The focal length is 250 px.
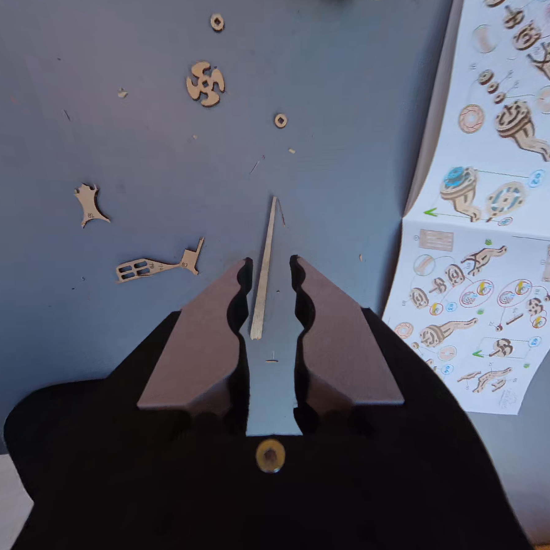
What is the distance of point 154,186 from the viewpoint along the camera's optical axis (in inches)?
6.48

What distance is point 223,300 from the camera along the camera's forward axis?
10.0 cm

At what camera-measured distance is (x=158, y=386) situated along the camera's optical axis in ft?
0.218

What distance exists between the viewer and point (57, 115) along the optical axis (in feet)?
0.506

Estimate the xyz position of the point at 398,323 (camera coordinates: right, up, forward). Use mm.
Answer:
(94, -37, 186)

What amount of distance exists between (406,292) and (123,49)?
0.233 metres

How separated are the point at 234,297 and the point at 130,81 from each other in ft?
0.492

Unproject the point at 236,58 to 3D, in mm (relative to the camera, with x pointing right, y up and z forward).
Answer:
(-23, 126, 151)

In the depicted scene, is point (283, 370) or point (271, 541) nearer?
point (271, 541)

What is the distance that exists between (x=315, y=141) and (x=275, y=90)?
37mm

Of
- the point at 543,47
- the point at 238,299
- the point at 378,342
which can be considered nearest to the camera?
the point at 378,342

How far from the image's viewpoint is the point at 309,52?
0.151 metres

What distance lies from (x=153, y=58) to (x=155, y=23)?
17 mm

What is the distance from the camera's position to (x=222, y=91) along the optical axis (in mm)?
153

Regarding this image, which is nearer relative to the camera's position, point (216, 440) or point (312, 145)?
point (216, 440)

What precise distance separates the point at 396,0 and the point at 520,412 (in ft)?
1.049

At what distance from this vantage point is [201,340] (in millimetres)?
81

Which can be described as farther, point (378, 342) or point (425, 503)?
point (378, 342)

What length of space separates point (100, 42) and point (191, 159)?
0.076 metres

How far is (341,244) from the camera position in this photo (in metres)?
0.176

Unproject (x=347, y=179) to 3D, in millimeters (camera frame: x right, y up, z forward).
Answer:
(48, 62, 167)

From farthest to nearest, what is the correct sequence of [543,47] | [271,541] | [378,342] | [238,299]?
[543,47]
[238,299]
[378,342]
[271,541]

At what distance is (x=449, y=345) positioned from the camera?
193 millimetres
